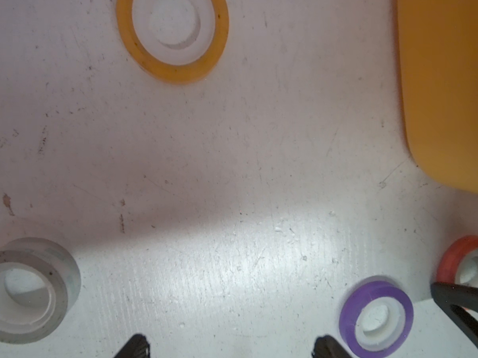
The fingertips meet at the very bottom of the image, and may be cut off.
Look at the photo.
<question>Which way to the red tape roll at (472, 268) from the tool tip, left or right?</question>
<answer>Right</answer>
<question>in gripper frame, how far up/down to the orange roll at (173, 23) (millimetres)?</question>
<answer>Up by 102 mm</answer>
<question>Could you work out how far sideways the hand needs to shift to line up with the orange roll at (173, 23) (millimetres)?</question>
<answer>Left by 28 mm</answer>
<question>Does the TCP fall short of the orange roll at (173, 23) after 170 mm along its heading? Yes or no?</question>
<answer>No</answer>
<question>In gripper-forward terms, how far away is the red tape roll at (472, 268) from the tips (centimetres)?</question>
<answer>9.2 cm</answer>
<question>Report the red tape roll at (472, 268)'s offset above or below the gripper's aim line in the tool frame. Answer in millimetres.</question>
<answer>Down by 42 mm</answer>
